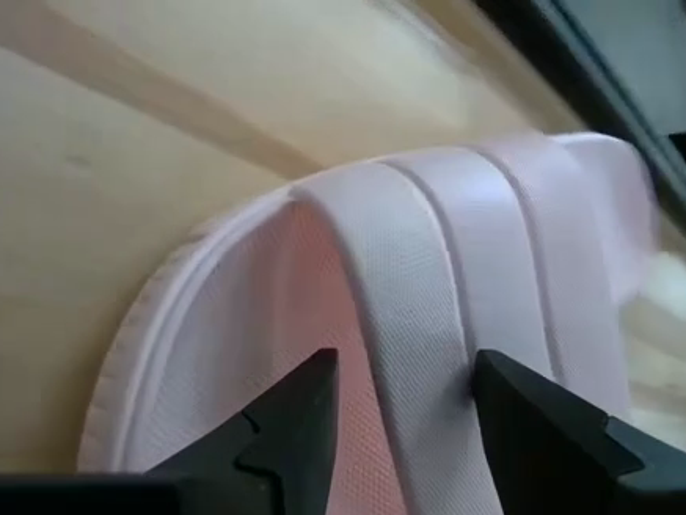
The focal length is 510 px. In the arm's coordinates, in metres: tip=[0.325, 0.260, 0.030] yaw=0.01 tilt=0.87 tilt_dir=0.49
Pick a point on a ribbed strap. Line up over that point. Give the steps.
Ribbed strap: at (432, 269)
Spot straight below the gripper: (417, 375)
Error right in the image ~ -0.005 m (measured in the arm's xy plane; from this camera angle, the point appears right of the landing spot)
Error up in the image ~ 0.023 m
Image right, in the arm's axes = (cos(yaw), sin(yaw)) = (cos(0.01), sin(0.01)) = (1.000, 0.010)
Image up, in the arm's axes = (-sin(yaw), cos(yaw)) = (-0.010, 1.000)
Move = error right * image right + error up * image up = -0.005 * (1.000, 0.010) + 0.023 * (-0.010, 1.000) = (-0.005, 0.023) m
Target = tip + move = (0.325, 0.260) + (-0.005, 0.023) = (0.320, 0.283) m
Length of the move = sqrt((-0.005)**2 + 0.023**2) = 0.024 m
Lined up to begin with (within 0.02 m)? 0.024 >= 0.02, so no
